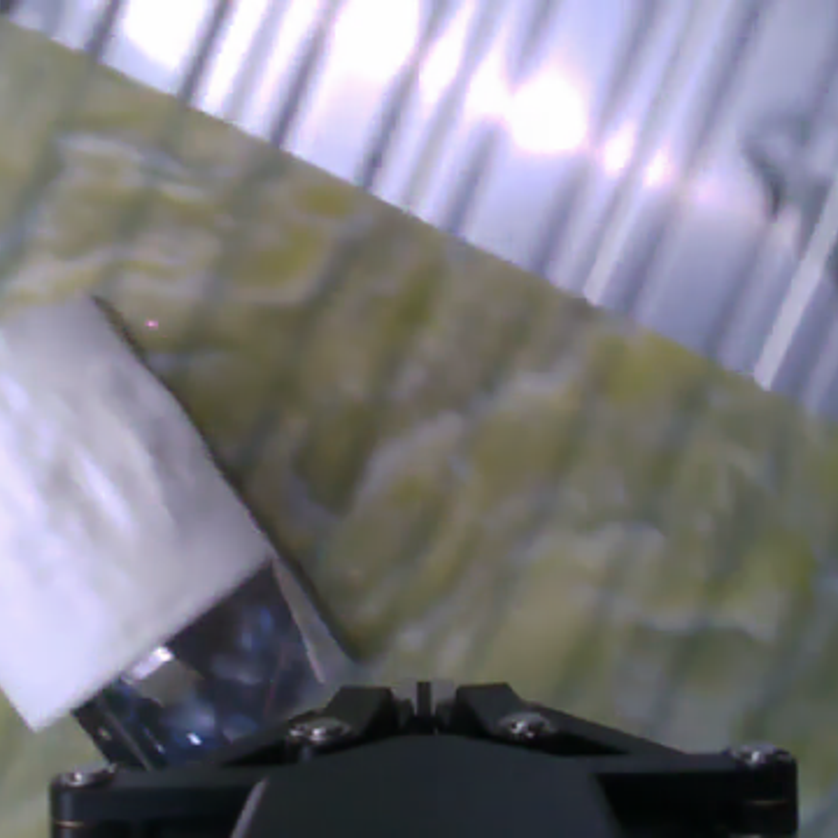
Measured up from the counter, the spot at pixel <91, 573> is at 12 cm.
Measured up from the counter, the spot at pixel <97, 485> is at 11 cm.
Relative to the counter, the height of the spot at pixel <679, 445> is 0 cm.
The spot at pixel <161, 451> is 9 cm above the counter.
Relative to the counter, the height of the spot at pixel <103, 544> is 11 cm.
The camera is 43 cm above the counter.
